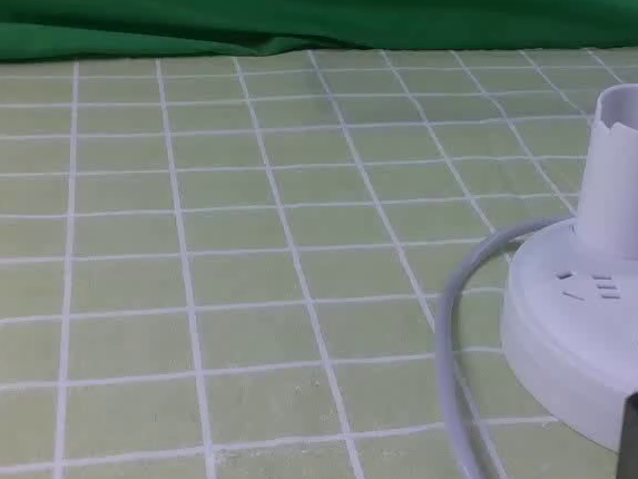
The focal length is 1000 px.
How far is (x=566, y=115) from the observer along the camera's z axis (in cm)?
57.3

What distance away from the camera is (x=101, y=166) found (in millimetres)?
496

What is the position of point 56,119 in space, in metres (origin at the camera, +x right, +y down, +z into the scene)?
(-0.138, -0.063, 0.535)

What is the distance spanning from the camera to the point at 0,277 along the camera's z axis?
413mm

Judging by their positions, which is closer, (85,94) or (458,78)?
(85,94)

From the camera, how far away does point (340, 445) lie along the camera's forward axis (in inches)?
13.47

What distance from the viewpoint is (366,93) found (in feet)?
1.92

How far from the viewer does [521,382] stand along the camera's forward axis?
37.2 cm

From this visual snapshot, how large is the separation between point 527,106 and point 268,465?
0.32 m

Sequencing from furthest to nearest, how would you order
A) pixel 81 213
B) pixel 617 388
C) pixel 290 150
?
pixel 290 150, pixel 81 213, pixel 617 388

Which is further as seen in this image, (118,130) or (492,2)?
(492,2)

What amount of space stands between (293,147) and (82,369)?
19.6cm

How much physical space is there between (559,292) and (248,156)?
19.9 centimetres

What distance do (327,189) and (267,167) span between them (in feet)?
0.12

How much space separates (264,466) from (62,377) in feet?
0.28

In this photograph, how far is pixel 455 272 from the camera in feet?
1.41

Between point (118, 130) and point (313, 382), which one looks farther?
point (118, 130)

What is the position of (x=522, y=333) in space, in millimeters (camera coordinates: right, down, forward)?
(75, 34, 366)

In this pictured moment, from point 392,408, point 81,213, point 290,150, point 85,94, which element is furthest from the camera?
point 85,94

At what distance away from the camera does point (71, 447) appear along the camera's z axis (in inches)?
13.22

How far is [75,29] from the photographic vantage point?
621mm

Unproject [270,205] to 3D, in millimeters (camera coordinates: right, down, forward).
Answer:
(-23, -16, 474)

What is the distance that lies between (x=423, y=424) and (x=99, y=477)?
110 mm
